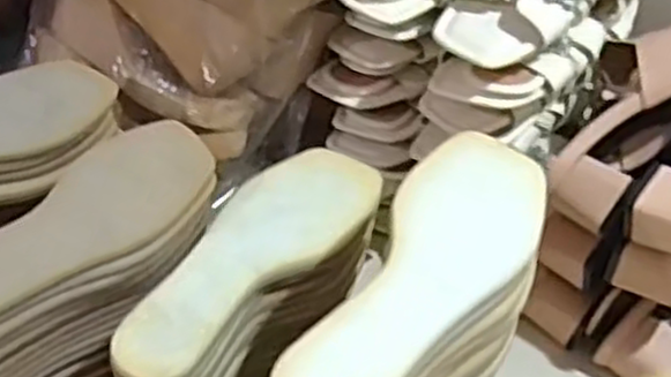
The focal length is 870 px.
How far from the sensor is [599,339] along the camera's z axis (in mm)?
724

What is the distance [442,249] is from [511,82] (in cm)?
19.6

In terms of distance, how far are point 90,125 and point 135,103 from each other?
0.080m

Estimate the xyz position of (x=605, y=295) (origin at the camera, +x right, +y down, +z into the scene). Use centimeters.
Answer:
(21.1, 8.4, 70.5)

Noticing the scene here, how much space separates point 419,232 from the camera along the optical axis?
0.494 m

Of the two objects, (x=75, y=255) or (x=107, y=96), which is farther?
(x=107, y=96)

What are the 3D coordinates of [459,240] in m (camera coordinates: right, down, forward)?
(0.068, 0.029, 0.490)

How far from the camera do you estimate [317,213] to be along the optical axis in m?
0.609

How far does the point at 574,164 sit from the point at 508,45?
11.7cm

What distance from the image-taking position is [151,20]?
677mm

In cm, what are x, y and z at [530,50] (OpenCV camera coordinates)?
(13.4, -9.6, 60.9)

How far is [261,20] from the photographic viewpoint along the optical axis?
2.136 ft

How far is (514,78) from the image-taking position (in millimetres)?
634

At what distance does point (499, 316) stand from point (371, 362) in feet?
0.347

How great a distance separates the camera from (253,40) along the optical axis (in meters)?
0.658

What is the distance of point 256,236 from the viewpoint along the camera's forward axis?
0.586m

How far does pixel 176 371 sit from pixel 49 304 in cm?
8.7

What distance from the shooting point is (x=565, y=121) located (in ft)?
2.427

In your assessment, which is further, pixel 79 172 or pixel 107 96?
pixel 107 96

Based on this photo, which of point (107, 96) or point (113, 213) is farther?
point (107, 96)

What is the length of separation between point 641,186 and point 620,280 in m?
0.077
